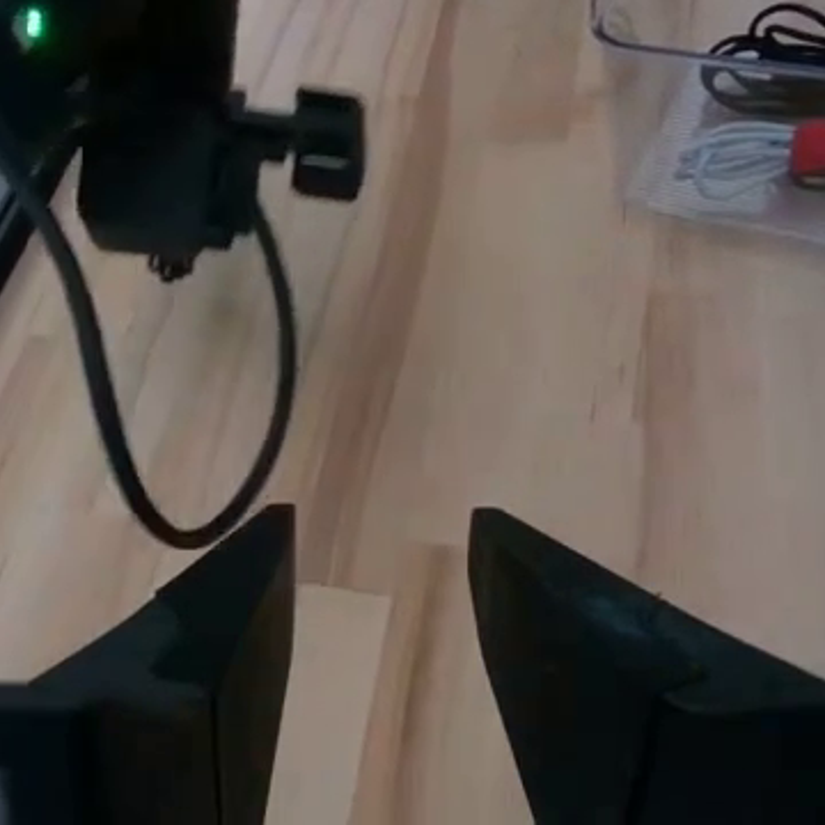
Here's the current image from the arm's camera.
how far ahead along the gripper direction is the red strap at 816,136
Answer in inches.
10.1 inches
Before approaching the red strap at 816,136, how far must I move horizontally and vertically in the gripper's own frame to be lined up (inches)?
right 8.2 inches and up 2.5 inches
